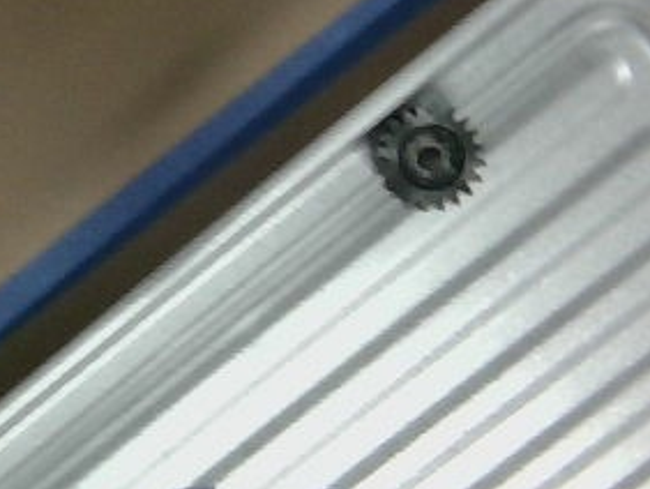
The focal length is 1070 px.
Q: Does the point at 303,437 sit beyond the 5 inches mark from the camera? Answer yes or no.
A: yes
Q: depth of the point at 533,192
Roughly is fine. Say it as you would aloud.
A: nine inches
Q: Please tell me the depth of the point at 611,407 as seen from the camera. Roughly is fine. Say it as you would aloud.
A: ten inches
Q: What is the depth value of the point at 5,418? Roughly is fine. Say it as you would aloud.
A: nine inches
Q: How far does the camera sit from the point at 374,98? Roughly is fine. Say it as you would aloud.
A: eight inches
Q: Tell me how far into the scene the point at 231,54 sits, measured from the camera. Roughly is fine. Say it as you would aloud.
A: nine inches
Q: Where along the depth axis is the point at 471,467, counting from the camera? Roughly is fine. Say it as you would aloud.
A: ten inches
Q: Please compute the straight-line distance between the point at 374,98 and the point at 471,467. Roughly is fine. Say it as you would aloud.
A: three inches
